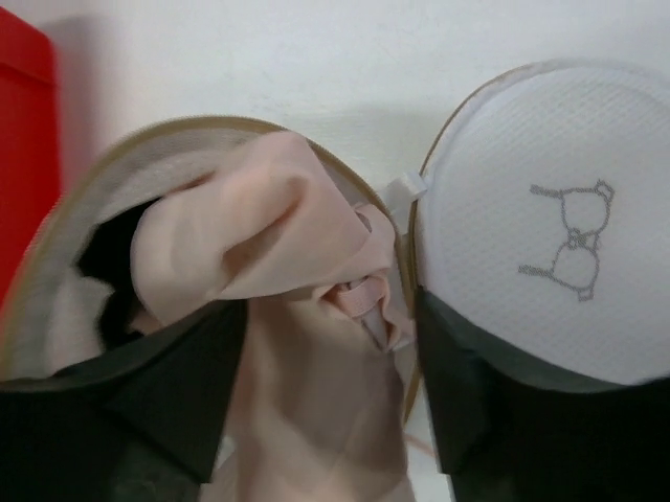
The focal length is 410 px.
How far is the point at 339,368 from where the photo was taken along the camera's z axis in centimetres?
12.1

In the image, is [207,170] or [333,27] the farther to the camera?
[333,27]

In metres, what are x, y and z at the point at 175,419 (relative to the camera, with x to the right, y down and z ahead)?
(-0.037, 0.037, 0.089)

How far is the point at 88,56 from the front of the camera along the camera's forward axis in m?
0.29

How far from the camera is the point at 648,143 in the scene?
19.5 centimetres

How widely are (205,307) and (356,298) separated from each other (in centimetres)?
4.5

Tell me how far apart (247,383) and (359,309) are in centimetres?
4.5

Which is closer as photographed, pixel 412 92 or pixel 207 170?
pixel 207 170

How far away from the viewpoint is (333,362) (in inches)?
4.75

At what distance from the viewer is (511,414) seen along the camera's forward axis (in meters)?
0.06

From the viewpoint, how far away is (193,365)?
0.10m

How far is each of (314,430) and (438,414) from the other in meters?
0.04

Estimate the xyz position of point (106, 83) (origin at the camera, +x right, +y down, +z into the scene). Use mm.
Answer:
(-167, -117, 287)

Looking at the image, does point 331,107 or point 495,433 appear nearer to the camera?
point 495,433

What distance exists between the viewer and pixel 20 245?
0.821 ft

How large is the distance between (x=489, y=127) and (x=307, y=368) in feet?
0.45

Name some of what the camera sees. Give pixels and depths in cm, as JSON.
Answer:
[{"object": "red strip", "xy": [19, 158], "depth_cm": 25.5}, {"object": "pale pink bra", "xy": [263, 229], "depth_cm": 11.3}]

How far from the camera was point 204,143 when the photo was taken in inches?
5.07
